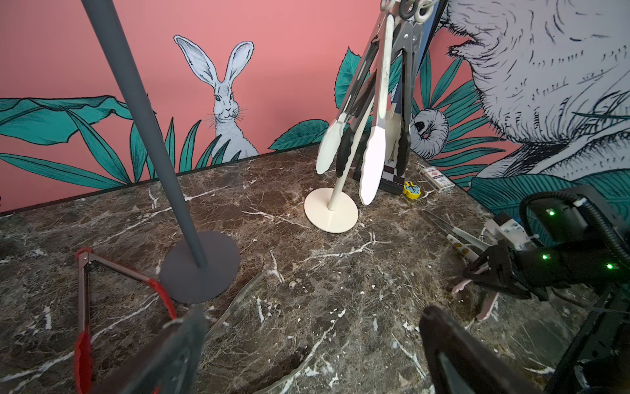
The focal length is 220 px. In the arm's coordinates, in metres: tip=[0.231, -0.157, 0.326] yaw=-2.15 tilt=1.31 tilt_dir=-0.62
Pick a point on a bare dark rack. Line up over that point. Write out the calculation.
Bare dark rack: pixel (171, 171)
Spot straight below the gripper: below the picture
Offset right in the picture ≈ -0.161 m
Offset up in the picture ≈ 0.184 m
Picture right, in the arm's axes = (cos(yaw), sin(yaw)) = (cos(-2.15), sin(-2.15)) = (-0.547, -0.837)
Picture up, in the arm's axes = (-sin(yaw), cos(yaw)) = (0.837, -0.547)
Move = offset right × picture right + offset up × picture up = -0.161 × (-0.547, -0.837) + 0.184 × (0.837, -0.547) = (0.242, 0.034) m
Goal = tip + move = (0.231, -0.157) + (0.242, 0.034) = (0.473, -0.123) m
Distance to move = √(0.242² + 0.034²) = 0.244 m
Already lined up (within 0.02 m)? 0.244 ≥ 0.02, so no
